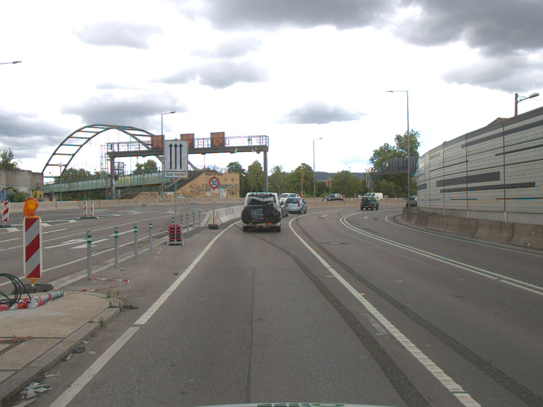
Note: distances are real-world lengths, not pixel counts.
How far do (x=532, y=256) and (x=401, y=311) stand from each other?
34.8ft

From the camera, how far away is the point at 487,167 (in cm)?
2723

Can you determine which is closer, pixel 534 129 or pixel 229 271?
pixel 229 271

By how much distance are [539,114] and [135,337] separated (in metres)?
20.5

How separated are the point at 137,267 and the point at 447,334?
8.38m

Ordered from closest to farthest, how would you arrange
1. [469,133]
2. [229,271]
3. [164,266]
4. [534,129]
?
[229,271] → [164,266] → [534,129] → [469,133]

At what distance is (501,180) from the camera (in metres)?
25.5

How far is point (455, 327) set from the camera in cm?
698

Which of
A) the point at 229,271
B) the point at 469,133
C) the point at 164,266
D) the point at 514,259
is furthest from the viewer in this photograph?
the point at 469,133

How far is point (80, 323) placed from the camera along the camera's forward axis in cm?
669

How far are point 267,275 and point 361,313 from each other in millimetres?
4191

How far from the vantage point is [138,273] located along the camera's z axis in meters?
12.0

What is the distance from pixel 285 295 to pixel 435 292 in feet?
9.05

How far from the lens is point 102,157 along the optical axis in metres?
61.5

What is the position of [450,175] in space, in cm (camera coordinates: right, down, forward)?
(1092, -164, 3336)

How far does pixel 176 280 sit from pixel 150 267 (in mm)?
2362

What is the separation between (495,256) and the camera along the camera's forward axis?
16453 mm

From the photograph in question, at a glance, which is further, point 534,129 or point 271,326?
point 534,129

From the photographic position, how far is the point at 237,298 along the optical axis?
8.92m

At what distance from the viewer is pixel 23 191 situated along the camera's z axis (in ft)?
176

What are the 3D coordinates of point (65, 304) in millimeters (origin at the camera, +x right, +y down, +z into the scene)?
(-2951, 1382, 7869)

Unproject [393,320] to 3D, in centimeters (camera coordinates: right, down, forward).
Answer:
(165, 150, 741)

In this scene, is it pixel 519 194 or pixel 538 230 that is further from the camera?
pixel 519 194
